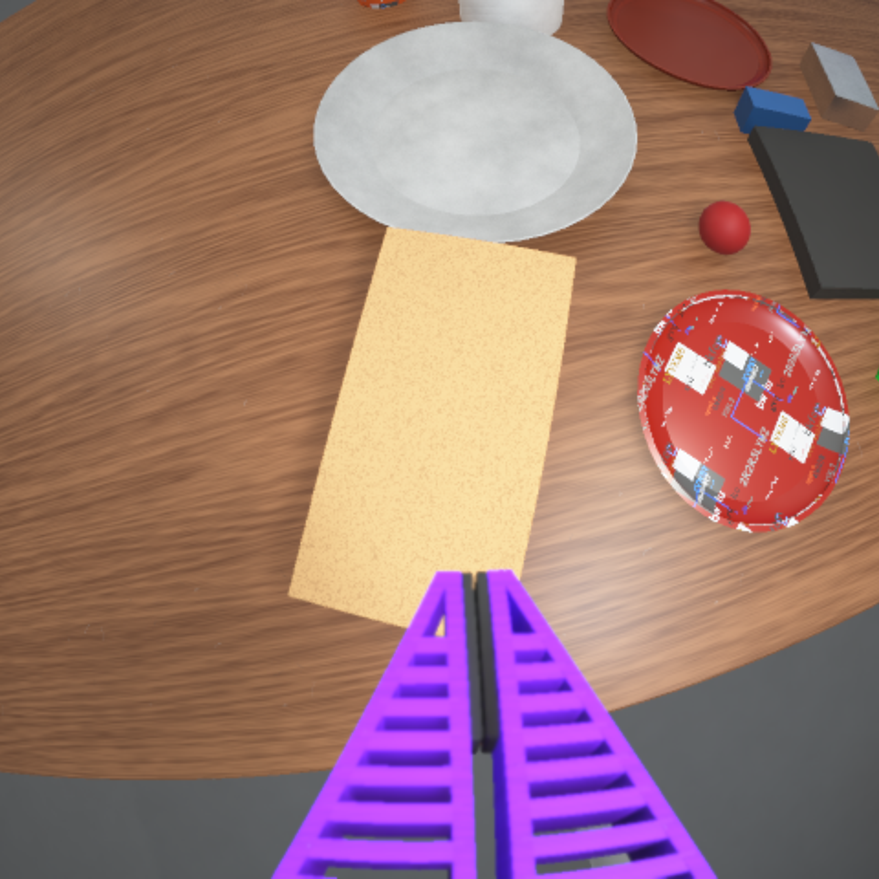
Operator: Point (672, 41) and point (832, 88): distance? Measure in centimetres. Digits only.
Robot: 17
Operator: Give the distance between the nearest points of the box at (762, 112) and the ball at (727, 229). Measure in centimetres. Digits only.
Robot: 12
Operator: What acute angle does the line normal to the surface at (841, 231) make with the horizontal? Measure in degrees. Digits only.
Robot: 90
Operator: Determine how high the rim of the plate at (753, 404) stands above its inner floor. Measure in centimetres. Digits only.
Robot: 1
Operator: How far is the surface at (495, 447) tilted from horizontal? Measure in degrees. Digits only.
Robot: 0
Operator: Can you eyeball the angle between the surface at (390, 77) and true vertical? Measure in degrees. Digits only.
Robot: 59
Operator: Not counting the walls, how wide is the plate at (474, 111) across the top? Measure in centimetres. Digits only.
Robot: 26
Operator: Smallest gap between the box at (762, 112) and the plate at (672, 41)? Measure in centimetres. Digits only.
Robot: 2
